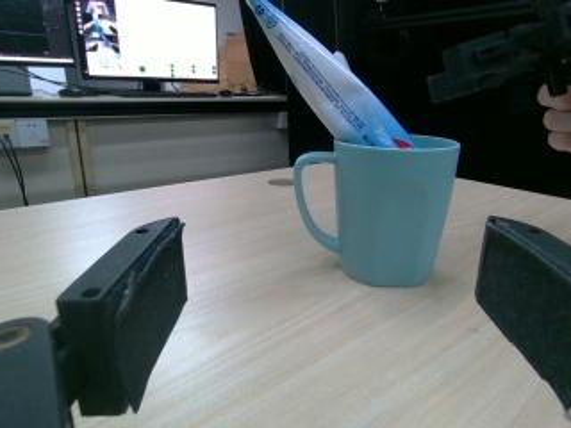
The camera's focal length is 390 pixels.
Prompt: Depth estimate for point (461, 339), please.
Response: 22.0 centimeters or so.

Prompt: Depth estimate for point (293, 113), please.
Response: 148.3 centimeters or so.

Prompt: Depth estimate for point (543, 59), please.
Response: 27.9 centimeters or so.

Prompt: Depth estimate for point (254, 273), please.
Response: 29.7 centimeters or so.

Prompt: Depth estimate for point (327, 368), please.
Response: 19.7 centimeters or so.

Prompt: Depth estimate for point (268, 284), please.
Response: 28.1 centimeters or so.

